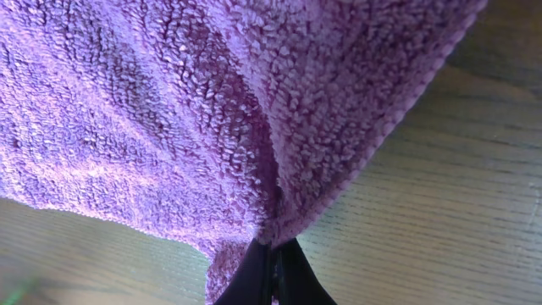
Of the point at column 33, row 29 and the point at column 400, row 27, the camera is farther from the point at column 33, row 29.
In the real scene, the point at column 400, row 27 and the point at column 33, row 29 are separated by 0.125 meters, point to point.
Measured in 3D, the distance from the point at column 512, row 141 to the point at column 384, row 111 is 0.049 meters.
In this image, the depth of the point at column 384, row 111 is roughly 0.079 meters.
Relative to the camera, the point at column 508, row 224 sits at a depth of 0.106 meters.
